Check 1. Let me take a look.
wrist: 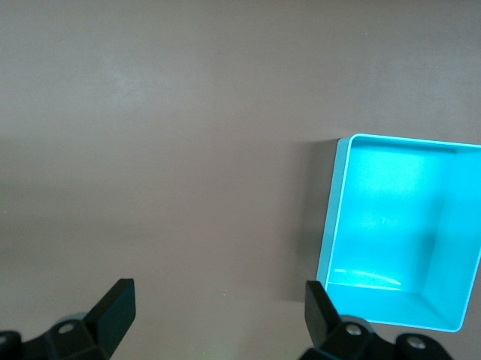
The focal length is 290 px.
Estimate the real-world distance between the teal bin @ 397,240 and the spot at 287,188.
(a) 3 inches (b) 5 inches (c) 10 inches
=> c
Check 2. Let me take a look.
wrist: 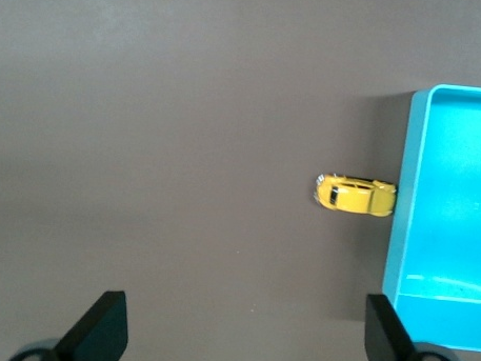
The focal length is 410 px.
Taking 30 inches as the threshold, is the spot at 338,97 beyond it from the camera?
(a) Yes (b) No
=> b
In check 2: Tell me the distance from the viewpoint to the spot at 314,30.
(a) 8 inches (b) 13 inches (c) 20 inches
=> c
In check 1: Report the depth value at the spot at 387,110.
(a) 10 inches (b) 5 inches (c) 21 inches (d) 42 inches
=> c
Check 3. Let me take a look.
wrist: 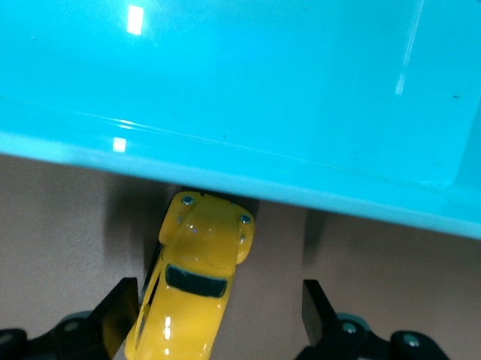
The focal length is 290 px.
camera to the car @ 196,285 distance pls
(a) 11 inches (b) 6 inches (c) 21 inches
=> b
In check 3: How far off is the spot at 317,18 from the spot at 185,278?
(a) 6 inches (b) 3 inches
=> a
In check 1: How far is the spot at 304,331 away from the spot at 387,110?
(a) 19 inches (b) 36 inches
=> a
